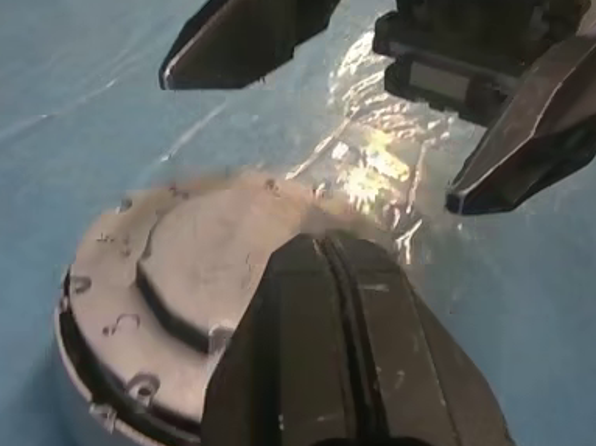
What's the camera's distance to point (587, 308) in millimeters? Digits only. -> 267
Does point (266, 286) sit beyond the 100 millimeters mark from the camera? Write 1 for yes and 0 for no. -> 0
Depth-wise, point (176, 403) or point (53, 61): which comes first? -> point (176, 403)
For my depth test, please say which of point (420, 264) and point (584, 199) is the farther object. -> point (584, 199)
Compute the depth of point (341, 193) in camera coordinates. Give it in millimeters. Digits only. -> 286
